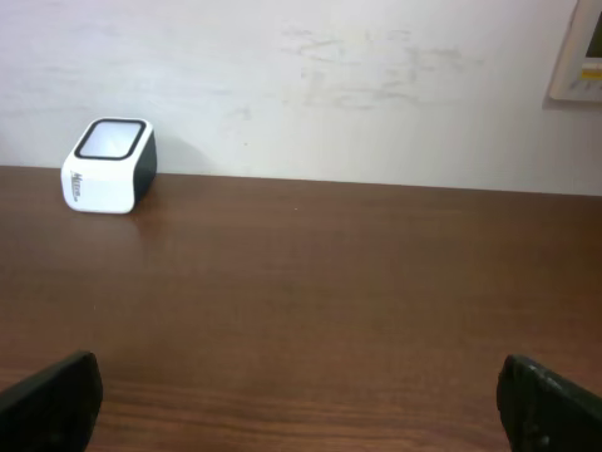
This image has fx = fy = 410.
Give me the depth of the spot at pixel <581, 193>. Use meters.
approx. 0.645m
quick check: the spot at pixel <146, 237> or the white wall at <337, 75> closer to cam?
the spot at pixel <146, 237>
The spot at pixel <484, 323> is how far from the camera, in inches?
approx. 14.4in
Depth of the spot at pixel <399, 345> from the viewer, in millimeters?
approx. 337mm
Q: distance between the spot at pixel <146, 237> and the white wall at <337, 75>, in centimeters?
approx. 33.5cm
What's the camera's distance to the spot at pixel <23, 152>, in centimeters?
approx. 62.7cm
